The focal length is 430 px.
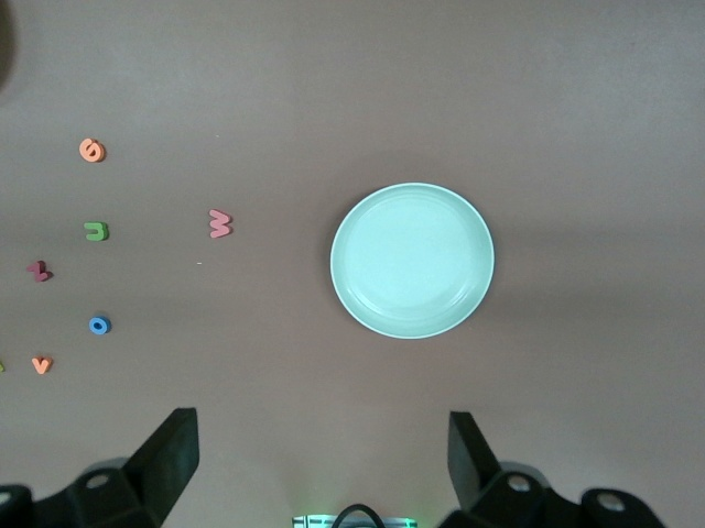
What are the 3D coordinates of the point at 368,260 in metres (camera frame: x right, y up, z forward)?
(0.017, 0.007, 0.537)

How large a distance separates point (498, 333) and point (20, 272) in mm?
646

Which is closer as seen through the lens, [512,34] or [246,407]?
[512,34]

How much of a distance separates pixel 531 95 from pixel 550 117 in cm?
3.4

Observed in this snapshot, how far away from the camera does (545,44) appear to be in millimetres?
466

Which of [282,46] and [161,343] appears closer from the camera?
[282,46]

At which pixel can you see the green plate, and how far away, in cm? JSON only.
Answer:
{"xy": [356, 292], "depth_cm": 54.6}

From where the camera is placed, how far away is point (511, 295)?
55.1cm

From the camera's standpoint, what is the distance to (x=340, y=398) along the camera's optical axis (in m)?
0.61

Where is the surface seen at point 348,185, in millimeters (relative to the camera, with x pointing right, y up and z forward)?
(-8, 98, 519)

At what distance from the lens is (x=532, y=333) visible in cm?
56.6

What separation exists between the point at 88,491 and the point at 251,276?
1.519 ft

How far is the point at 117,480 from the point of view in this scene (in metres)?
0.11

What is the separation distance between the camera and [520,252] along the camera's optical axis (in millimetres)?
534

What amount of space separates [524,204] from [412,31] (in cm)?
23.8

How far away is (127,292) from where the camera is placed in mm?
570

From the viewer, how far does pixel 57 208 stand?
540 millimetres
